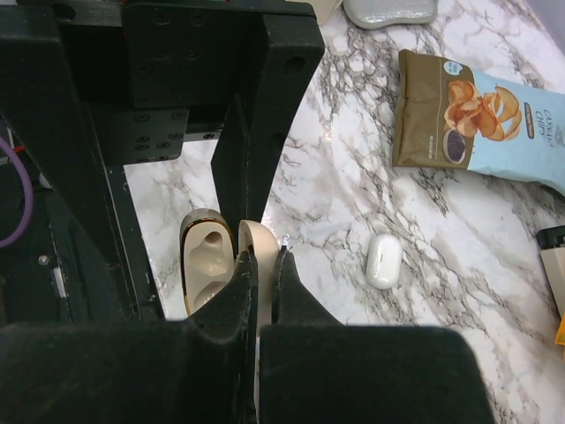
From where this photo was taken, how far away is pixel column 198, row 262? (in cm) Answer: about 14.8 centimeters
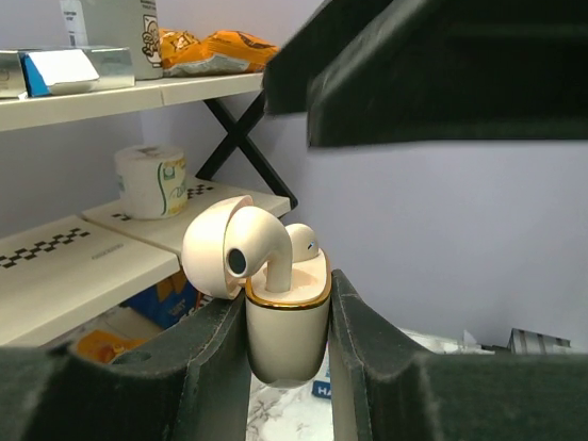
From where this photo was taken, how far away is pixel column 493, row 282? (in cm) Answer: about 70.3 centimeters
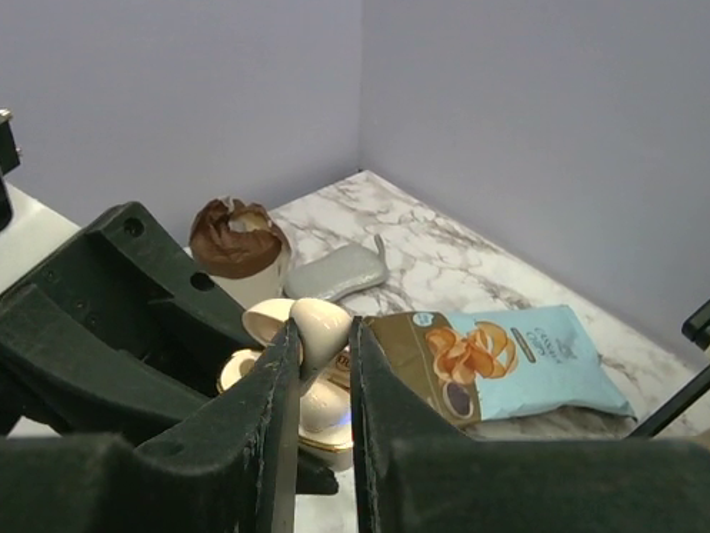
From where this photo was taken, how far away is pixel column 90, row 63? (in cm) Answer: about 66.9 centimeters
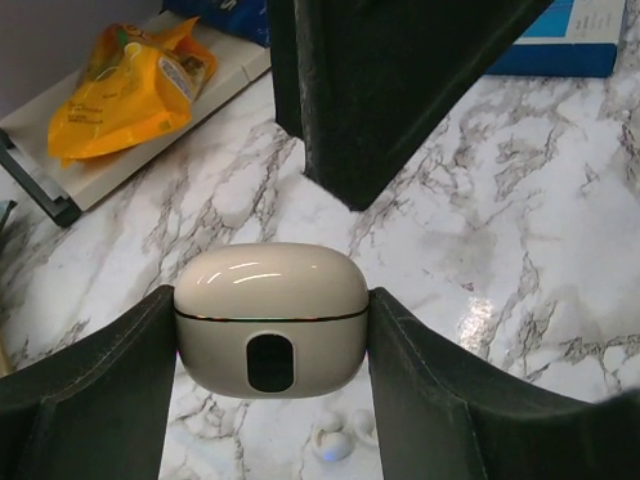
From where this photo was taken, how far away is pixel column 491, row 421? (in cm) Answer: about 5.5 centimeters
